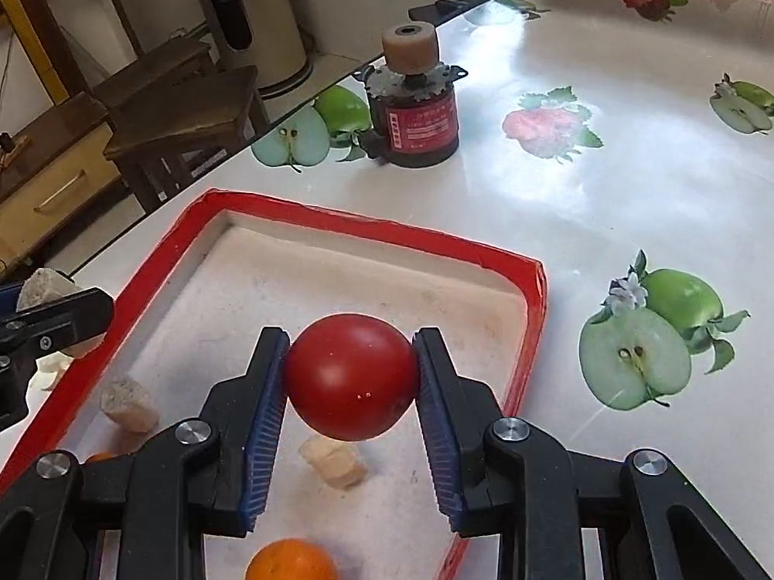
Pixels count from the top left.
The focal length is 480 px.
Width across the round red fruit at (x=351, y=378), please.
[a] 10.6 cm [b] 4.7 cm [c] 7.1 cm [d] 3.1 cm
[d] 3.1 cm
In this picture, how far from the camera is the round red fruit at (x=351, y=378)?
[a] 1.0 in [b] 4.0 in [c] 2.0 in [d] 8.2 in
[b] 4.0 in
